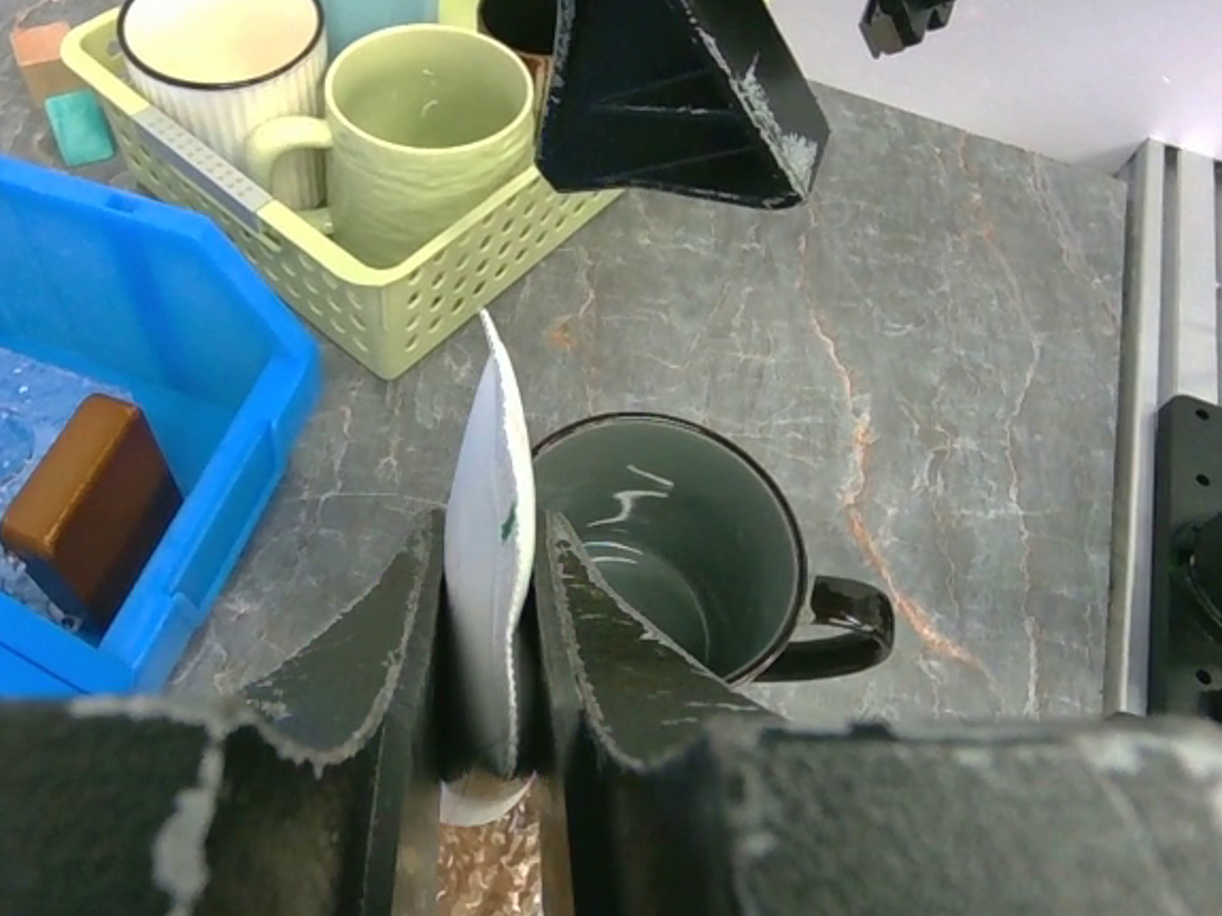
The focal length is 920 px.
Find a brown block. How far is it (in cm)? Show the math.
Pixel: (98, 498)
Opposite edges: (43, 587), (150, 431)
Size in the image = sqrt((150 - 43)**2 + (587 - 431)**2) = 189 px
Physical size ~ 6.1 cm
Distance = focal length * physical size / size in the image = 920 * 6.1 / 189 = 29.7 cm
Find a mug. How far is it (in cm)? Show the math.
Pixel: (674, 509)
Opposite edges: (582, 422), (829, 677)
Size in the image = sqrt((829 - 582)**2 + (677 - 422)**2) = 355 px
Physical size ~ 11.3 cm
Distance = focal length * physical size / size in the image = 920 * 11.3 / 355 = 29.3 cm
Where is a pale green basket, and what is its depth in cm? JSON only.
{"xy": [394, 311], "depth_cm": 37.1}
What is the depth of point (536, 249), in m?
0.449
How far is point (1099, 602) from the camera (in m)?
0.391
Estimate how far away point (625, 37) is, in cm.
18.8
